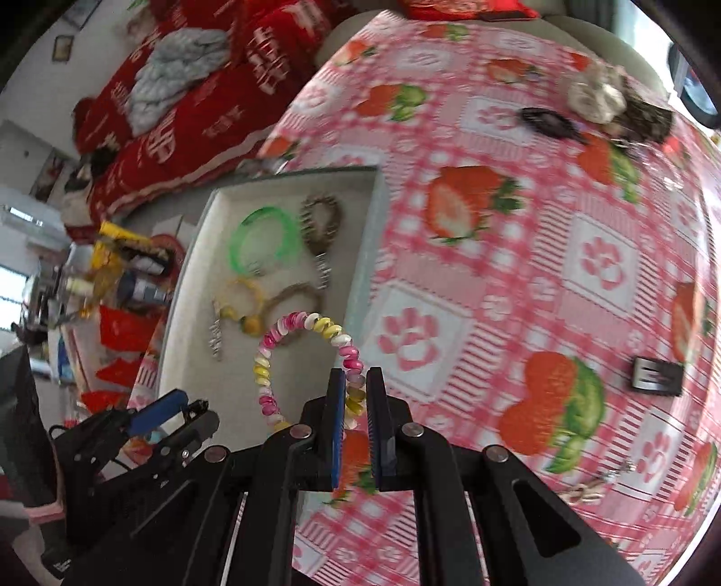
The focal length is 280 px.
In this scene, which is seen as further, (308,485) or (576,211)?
(576,211)

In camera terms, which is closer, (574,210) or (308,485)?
(308,485)

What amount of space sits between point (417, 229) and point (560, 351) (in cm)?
14.8

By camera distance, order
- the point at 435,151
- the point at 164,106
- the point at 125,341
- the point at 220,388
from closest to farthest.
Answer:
1. the point at 435,151
2. the point at 220,388
3. the point at 125,341
4. the point at 164,106

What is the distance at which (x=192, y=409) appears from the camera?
16.8cm

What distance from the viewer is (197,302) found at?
289 millimetres

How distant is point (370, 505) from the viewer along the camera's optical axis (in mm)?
180

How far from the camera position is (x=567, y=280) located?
6.42 inches

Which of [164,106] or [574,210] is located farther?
[164,106]

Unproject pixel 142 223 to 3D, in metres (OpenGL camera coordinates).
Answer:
(-1.426, 0.569, -1.410)

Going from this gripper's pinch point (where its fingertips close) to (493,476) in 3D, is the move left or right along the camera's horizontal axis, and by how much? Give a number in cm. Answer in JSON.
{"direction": "right", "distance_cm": 3.5}

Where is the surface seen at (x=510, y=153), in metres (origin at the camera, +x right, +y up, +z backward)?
(0.146, 0.144, -0.198)

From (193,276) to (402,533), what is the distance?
0.331m

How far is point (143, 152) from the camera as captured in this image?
956 mm

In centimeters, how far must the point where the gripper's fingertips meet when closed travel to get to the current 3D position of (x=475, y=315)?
10.8

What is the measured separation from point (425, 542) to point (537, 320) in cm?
17.7

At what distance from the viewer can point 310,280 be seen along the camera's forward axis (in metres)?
0.234

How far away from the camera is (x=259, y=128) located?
2.860 ft

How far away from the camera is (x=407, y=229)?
8.62 inches

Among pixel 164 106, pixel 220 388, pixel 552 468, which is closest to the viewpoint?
pixel 552 468

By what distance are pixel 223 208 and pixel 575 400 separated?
0.401 meters

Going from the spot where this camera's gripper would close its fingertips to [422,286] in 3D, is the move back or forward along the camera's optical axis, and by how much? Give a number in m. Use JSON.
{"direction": "forward", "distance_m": 0.075}

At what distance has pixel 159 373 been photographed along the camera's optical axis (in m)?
0.250

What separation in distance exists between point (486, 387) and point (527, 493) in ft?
0.436

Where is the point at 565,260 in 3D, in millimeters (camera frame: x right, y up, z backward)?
(164, 36, -166)

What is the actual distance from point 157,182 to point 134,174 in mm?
169

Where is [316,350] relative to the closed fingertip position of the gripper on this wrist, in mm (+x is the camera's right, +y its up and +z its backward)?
(-31, 2, -89)
